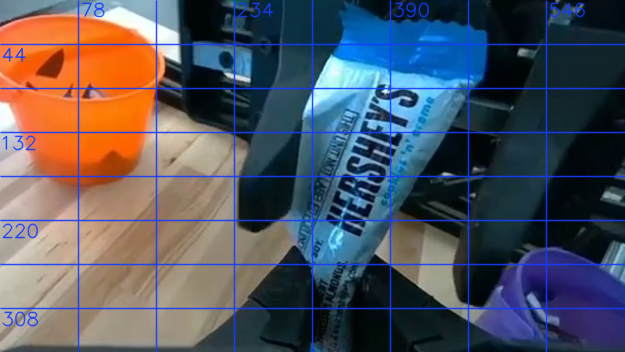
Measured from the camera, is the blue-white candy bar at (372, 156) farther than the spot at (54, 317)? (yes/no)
no
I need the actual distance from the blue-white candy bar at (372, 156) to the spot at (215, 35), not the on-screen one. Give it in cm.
10cm
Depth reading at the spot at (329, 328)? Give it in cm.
9cm
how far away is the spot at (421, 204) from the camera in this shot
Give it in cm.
53cm
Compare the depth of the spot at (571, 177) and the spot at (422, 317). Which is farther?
the spot at (571, 177)
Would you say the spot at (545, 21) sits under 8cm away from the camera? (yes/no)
no
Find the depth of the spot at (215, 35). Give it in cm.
16cm
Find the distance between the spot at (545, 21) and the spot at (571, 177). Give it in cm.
5cm
